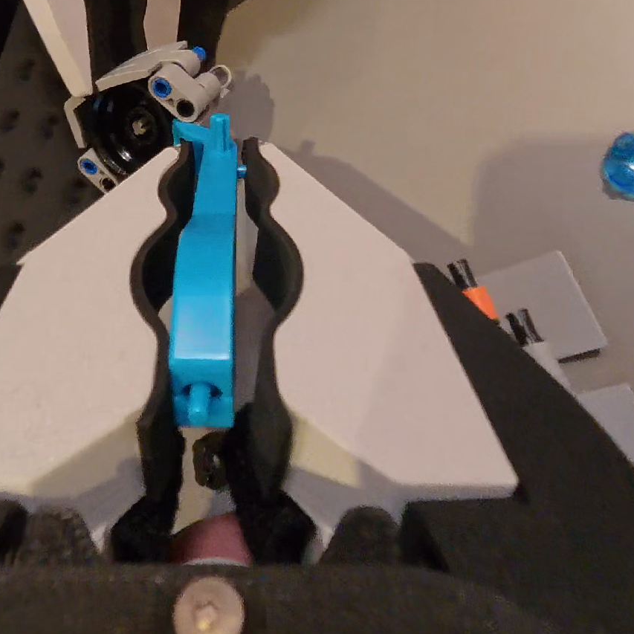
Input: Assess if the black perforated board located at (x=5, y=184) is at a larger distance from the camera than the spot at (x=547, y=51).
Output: Yes
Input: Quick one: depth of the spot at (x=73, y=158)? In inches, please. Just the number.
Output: 7.8
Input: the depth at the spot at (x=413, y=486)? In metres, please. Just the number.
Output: 0.071
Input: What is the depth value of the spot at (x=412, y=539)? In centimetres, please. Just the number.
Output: 6.9
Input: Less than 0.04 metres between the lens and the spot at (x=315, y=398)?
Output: No
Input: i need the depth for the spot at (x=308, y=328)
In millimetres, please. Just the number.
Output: 85
